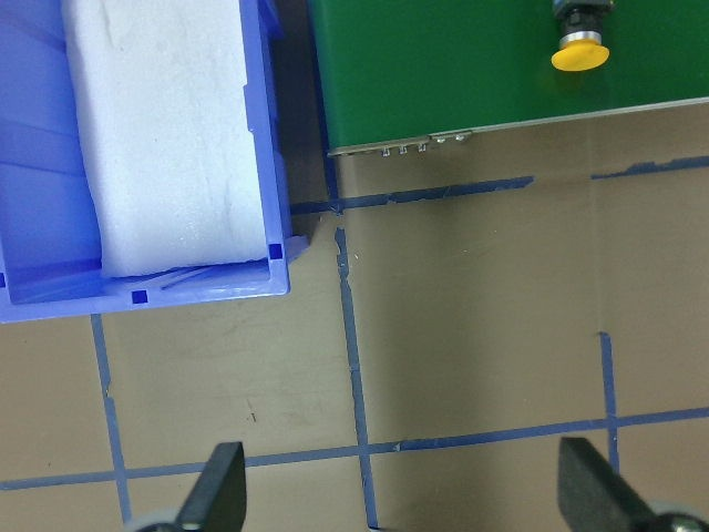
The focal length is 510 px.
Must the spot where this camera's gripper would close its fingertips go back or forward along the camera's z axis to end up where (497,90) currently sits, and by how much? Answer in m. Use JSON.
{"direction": "forward", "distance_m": 0.235}

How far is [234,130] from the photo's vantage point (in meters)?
0.438

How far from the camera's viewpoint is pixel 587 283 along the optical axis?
482 mm

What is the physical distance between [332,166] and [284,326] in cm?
15.7

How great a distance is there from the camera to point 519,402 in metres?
0.493

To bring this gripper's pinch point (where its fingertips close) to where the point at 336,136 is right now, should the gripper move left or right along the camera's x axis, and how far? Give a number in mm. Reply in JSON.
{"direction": "left", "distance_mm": 29}

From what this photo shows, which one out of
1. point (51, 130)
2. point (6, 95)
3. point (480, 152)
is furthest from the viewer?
point (480, 152)

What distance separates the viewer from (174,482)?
50.3cm

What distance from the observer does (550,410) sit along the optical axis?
0.494m

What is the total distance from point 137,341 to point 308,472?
0.207m

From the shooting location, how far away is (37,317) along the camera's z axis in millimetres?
350

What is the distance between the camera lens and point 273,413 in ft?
1.627

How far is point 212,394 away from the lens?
0.495 m

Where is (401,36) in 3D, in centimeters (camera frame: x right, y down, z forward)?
(3.4, -17.8, 39.4)

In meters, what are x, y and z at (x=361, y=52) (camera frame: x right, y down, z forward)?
(0.003, -0.166, 0.395)

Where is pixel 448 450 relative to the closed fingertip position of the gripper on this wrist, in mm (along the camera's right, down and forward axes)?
(75, 119, 337)

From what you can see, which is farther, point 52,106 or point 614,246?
point 614,246

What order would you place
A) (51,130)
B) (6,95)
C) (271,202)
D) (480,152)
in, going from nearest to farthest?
(271,202) < (6,95) < (51,130) < (480,152)

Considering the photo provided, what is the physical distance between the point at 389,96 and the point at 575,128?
18.8cm

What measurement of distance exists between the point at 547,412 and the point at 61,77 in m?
0.528

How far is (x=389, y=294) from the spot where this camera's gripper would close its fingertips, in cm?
32.6

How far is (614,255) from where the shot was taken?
1.572ft

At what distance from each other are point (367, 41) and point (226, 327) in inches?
11.09

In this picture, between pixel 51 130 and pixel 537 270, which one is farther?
pixel 537 270

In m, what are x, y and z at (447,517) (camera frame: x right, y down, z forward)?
(0.088, 0.244, 0.504)

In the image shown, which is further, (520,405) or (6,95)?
(520,405)

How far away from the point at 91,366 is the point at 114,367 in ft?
0.074
